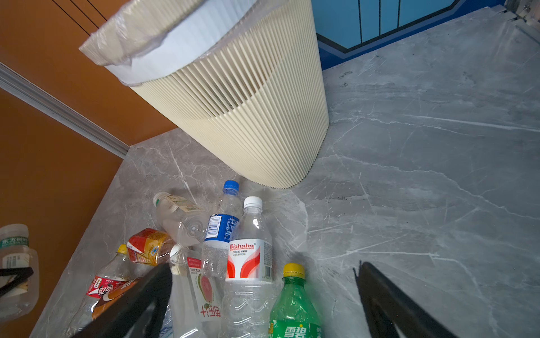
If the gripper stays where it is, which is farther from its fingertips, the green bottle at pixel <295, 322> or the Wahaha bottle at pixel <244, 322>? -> The Wahaha bottle.
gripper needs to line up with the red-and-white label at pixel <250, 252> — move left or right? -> Left.
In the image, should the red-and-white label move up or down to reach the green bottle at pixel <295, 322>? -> Down.
